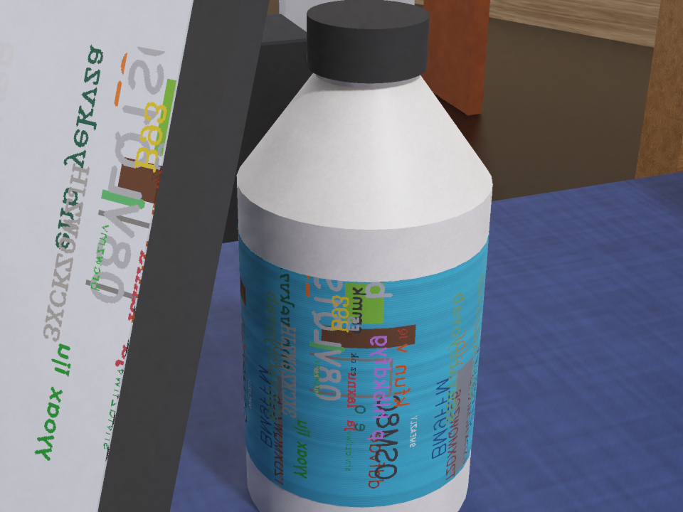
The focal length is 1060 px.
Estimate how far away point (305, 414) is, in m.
0.28
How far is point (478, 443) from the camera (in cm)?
33.7
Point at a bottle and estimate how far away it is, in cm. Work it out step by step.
Location: (362, 278)
Endpoints: (239, 256), (486, 256)
Apparent size = 486 - 239 = 247 px
Real size ≈ 6.4 cm
Depth = focal length · real size / apparent size = 1060 · 6.4 / 247 = 27.5 cm
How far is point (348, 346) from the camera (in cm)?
26.3
